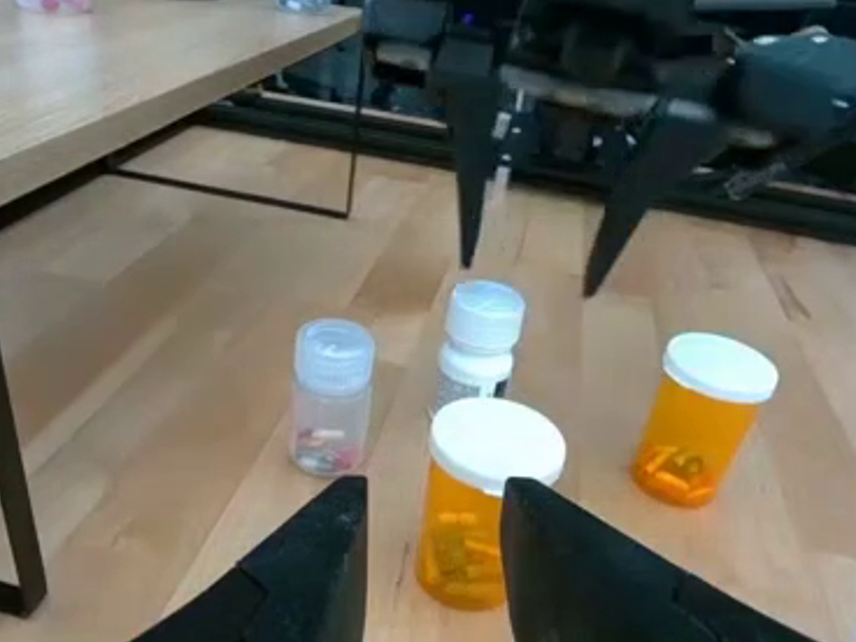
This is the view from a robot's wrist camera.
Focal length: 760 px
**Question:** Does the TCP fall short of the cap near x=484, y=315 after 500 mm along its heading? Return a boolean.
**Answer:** False

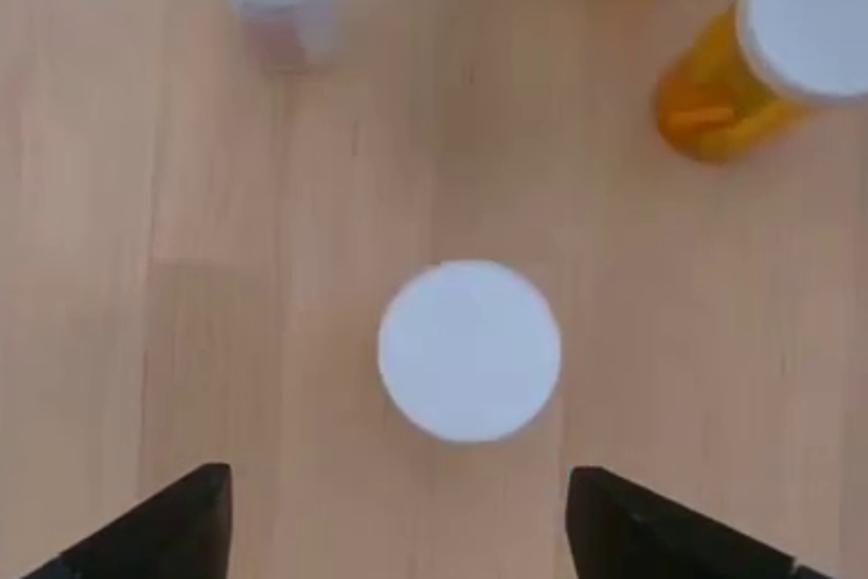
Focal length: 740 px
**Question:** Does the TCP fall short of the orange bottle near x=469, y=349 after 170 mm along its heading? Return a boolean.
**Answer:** False

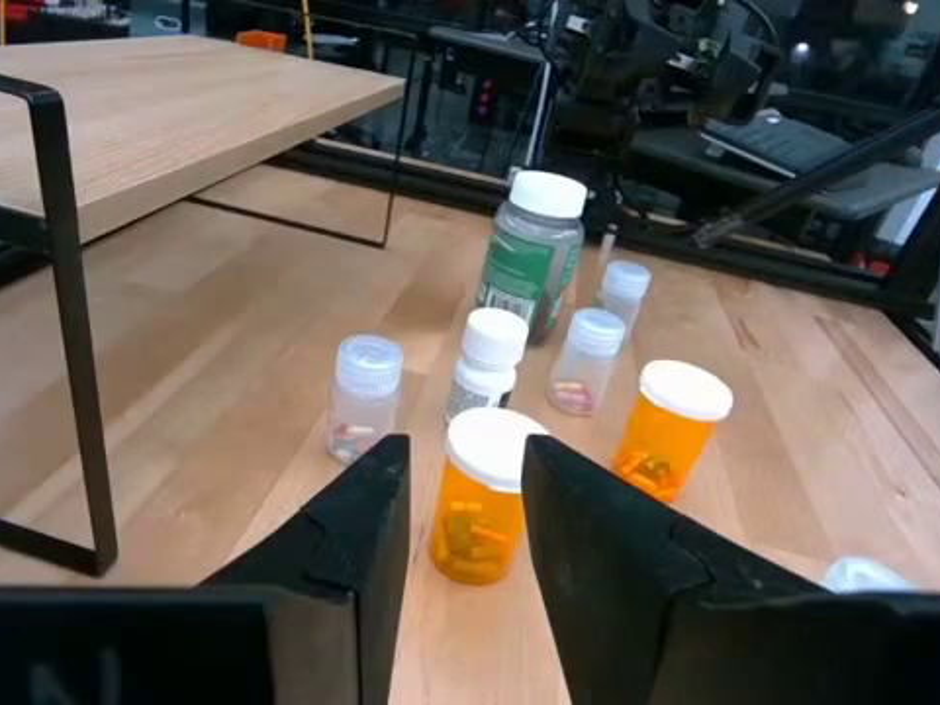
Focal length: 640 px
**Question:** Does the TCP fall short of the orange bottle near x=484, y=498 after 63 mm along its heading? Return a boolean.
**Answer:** True

